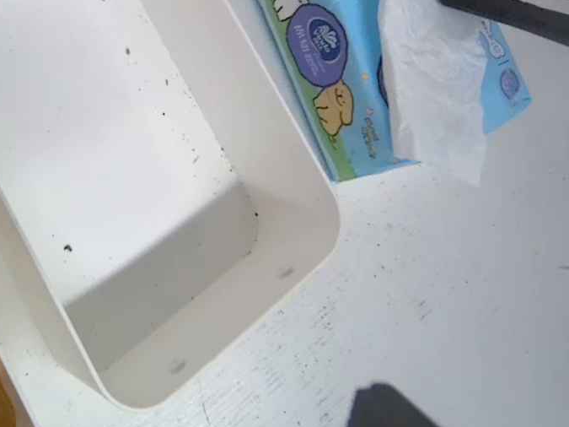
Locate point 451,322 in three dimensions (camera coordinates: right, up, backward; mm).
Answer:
(83, -52, -378)

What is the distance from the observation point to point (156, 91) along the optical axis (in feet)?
0.914

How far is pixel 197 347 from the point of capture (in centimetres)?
23.6

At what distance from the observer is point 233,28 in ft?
0.800

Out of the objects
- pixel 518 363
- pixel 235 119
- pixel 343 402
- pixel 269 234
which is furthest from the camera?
pixel 518 363

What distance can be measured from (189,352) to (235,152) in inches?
3.89

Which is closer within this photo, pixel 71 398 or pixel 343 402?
pixel 71 398

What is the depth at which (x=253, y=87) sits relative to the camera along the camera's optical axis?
0.257 meters

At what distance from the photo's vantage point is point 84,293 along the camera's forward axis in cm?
25.2

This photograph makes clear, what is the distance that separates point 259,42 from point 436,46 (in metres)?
0.085

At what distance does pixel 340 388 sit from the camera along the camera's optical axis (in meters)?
0.330

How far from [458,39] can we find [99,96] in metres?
0.180

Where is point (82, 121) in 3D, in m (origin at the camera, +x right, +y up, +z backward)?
(-0.093, 0.038, -0.255)

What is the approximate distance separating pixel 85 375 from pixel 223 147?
0.131m

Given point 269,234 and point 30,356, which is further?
point 269,234

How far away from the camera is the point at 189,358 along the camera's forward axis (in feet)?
0.755

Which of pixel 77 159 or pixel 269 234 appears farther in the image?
pixel 269 234

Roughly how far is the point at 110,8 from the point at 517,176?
0.917 feet

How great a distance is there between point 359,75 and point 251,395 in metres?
0.151

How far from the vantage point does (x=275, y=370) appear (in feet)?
1.011

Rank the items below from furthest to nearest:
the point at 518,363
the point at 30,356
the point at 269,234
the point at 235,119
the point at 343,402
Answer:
the point at 518,363
the point at 343,402
the point at 269,234
the point at 235,119
the point at 30,356

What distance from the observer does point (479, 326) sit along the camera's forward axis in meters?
0.390

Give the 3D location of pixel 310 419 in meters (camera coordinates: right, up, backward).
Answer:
(0.007, -0.090, -0.317)
